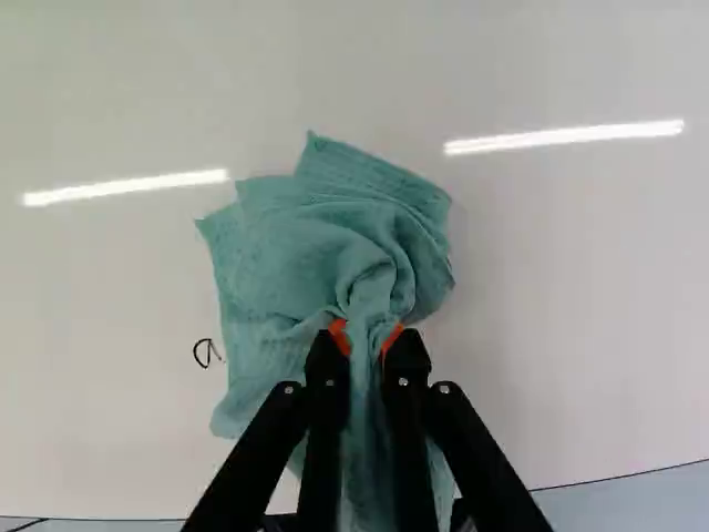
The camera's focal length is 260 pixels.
> Range to the point at (108,503)?
8.6 in, roughly.
> Quick sanity check: the point at (158,478) more than 5 in out from the camera? Answer yes or no.
Yes
> what's the real distance the point at (264,77) to the point at (550,269)
Around 10.6 in, point to point.
> What is the distance between the camera and the point at (103,163)?
The depth is 8.3 in.
